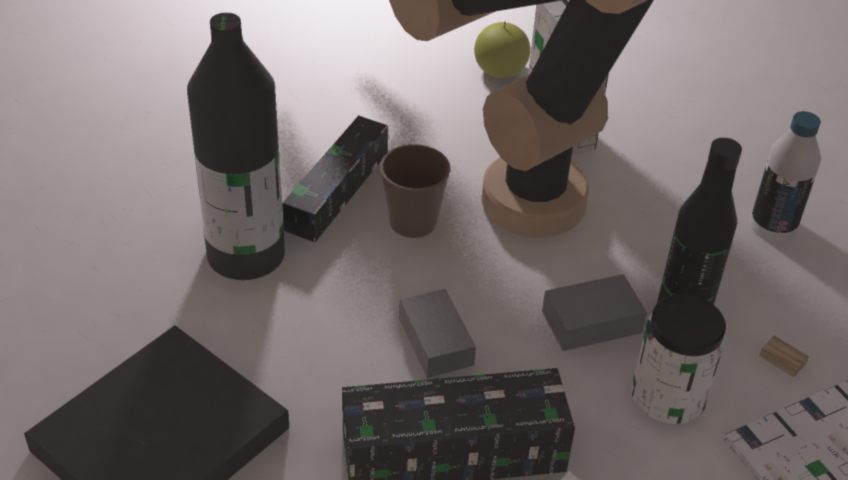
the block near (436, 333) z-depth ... 1.29 m
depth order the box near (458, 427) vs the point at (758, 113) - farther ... the point at (758, 113)
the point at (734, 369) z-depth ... 1.31 m
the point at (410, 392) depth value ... 1.18 m
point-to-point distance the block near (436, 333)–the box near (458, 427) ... 0.16 m
